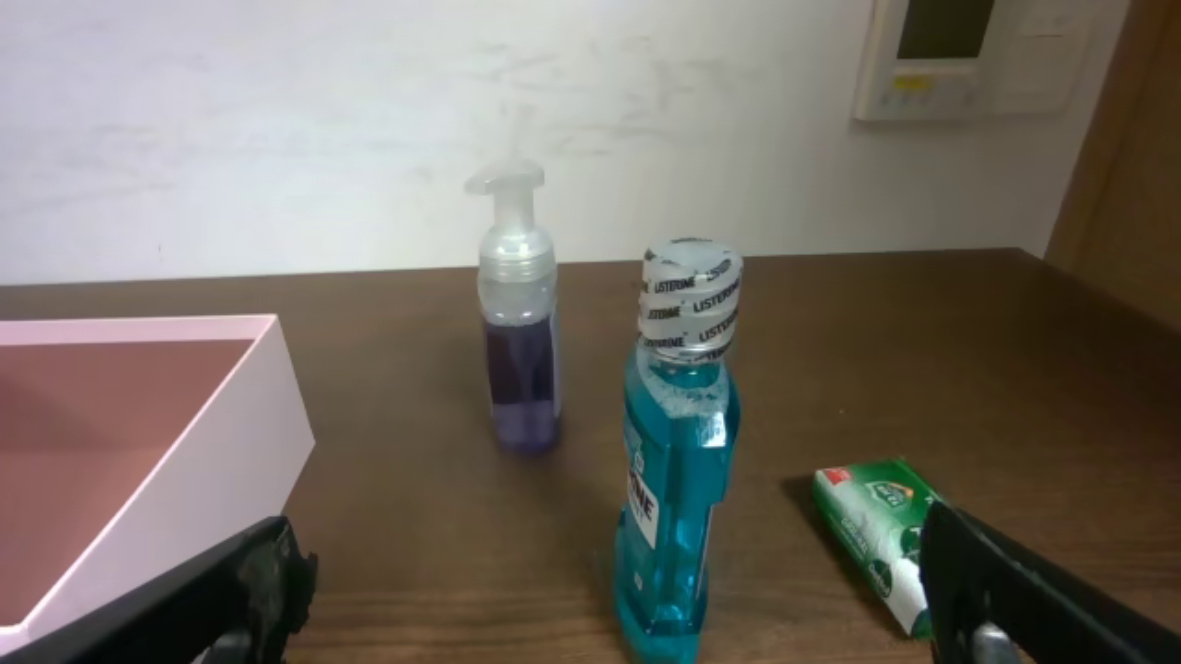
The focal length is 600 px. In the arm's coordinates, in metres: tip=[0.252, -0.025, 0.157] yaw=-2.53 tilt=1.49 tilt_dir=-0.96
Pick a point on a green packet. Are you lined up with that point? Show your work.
Green packet: pixel (875, 497)
Going straight down, the gripper lands: below the picture
Error right in the picture ≈ 0.143 m
Error up in the picture ≈ 0.150 m
Picture right, in the arm's axes = (cos(yaw), sin(yaw)) = (cos(-2.53), sin(-2.53)) = (-0.819, -0.574)
Picture up, in the arm's axes = (-sin(yaw), cos(yaw)) = (0.574, -0.819)
Move = error right × picture right + error up × picture up = 0.143 × (-0.819, -0.574) + 0.150 × (0.574, -0.819) = (-0.031, -0.205) m
Goal = tip + move = (0.252, -0.025) + (-0.031, -0.205) = (0.221, -0.230) m
Length of the move = √((-0.031)² + (-0.205)²) = 0.207 m
Lined up (within 0.02 m)? 0.207 ≥ 0.02, so no
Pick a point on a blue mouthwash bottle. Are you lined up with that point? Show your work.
Blue mouthwash bottle: pixel (683, 415)
Going straight down, the gripper lands: below the picture
Error right in the picture ≈ 0.031 m
Error up in the picture ≈ 0.084 m
Picture right, in the arm's axes = (cos(yaw), sin(yaw)) = (cos(-2.53), sin(-2.53)) = (-0.819, -0.574)
Picture up, in the arm's axes = (-sin(yaw), cos(yaw)) = (0.574, -0.819)
Move = error right × picture right + error up × picture up = 0.031 × (-0.819, -0.574) + 0.084 × (0.574, -0.819) = (0.023, -0.087) m
Goal = tip + move = (0.252, -0.025) + (0.023, -0.087) = (0.275, -0.112) m
Length of the move = √(0.023² + (-0.087)²) = 0.090 m
Lined up (within 0.02 m)? 0.090 ≥ 0.02, so no
